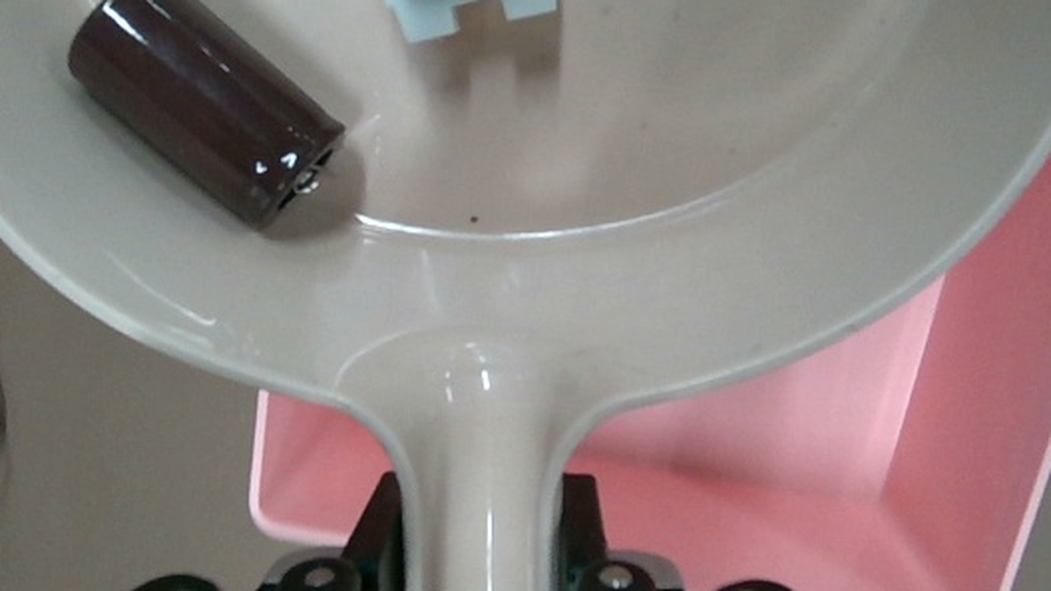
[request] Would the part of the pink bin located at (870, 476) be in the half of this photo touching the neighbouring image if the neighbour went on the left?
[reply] no
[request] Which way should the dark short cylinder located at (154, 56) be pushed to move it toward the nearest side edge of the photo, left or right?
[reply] left
